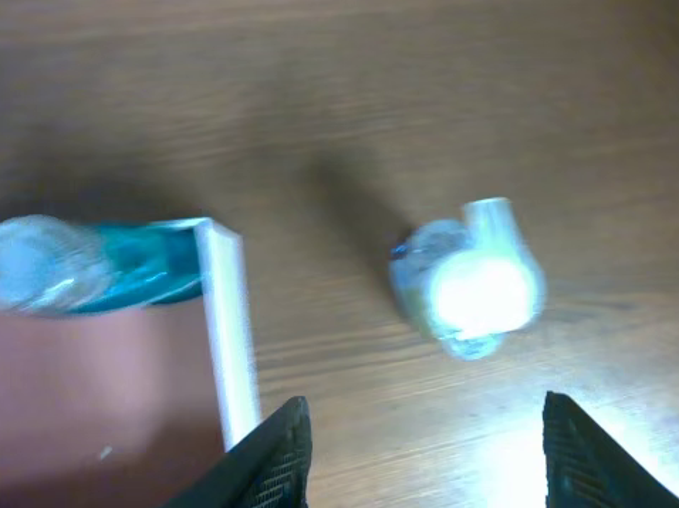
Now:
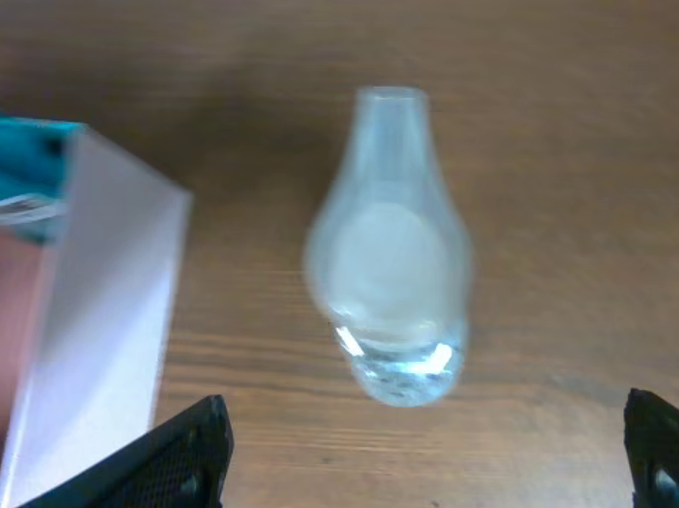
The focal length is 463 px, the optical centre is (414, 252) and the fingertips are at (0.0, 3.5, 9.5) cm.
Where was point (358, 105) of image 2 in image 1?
[355, 139]
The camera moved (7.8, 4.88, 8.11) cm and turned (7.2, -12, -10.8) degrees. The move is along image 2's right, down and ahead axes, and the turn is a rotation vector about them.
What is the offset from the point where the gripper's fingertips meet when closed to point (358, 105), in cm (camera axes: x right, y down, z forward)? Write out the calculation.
In image 1: (355, 139)
Lens distortion: small
Corrected for the turn = (355, 139) rotated by (-7.2, 12, 10.8) degrees = (468, 199)
Disparity in x = 468 - 358 = 110 px
Pixels from centre = 468 - 414 = 54 px
Depth = (focal length * move right - pixels from centre * move ahead) / disparity = (463 * 7.8 - 54 * 8.11) / 110 = (3611.4 - 437.94) / 110 = 3173.46 / 110 = 28.8 cm
Right of the camera = (x - centre x) * depth / focal length = (358 - 414) * 28.8 / 463 = -3.5 cm
Down from the camera = (y - centre y) * depth / focal length = (105 - 252) * 28.8 / 463 = -9.1 cm
Offset = (right, down, depth) - fingertips = (-3.5, -9.1, 28.8) - (0.0, 3.5, 9.5) = (-3.5, -12.6, 19.3) cm
Is that point where the fingertips would close? no
